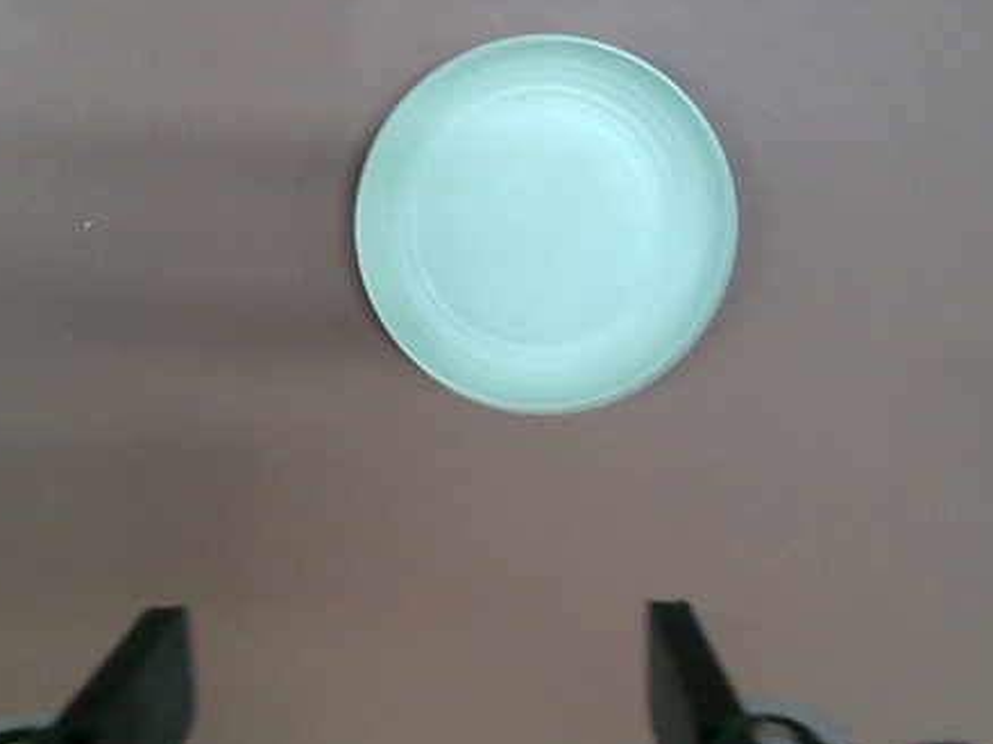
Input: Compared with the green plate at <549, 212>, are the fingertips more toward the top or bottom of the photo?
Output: Bottom.
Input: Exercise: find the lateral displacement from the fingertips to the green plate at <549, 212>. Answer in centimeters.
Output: 5.8 centimeters right.
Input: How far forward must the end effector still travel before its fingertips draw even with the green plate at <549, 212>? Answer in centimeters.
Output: Approx. 38.0 centimeters.
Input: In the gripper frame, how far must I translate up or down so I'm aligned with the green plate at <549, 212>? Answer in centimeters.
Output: 7.4 centimeters up.
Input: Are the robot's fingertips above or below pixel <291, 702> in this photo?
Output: Above.
